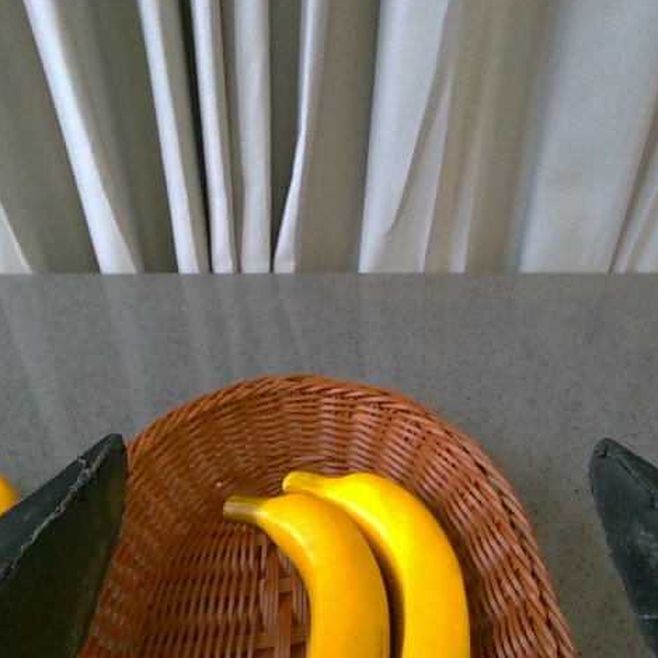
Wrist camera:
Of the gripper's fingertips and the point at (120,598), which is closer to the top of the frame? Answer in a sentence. The gripper's fingertips are closer to the top edge than the point at (120,598).
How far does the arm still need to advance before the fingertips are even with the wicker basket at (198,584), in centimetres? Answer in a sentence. Looking down the gripper's axis, the fingertips are behind the wicker basket at (198,584) by 12.7 centimetres.
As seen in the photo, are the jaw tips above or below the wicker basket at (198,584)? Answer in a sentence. The jaw tips appear above the wicker basket at (198,584) in the photo.
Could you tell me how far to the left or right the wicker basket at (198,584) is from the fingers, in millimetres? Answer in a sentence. Laterally, the wicker basket at (198,584) lies away from the gripper tips by 74 millimetres to the left.
